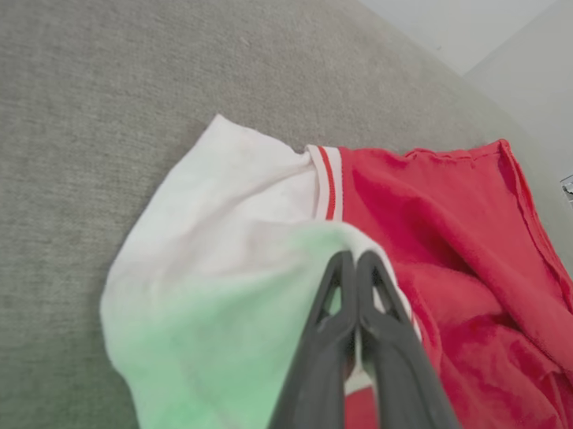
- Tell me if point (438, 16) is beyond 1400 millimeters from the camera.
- no
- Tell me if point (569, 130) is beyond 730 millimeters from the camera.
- yes
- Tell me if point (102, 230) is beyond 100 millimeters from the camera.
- yes
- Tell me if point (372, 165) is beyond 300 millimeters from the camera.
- no
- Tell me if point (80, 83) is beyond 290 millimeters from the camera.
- no
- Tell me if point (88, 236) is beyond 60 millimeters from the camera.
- yes
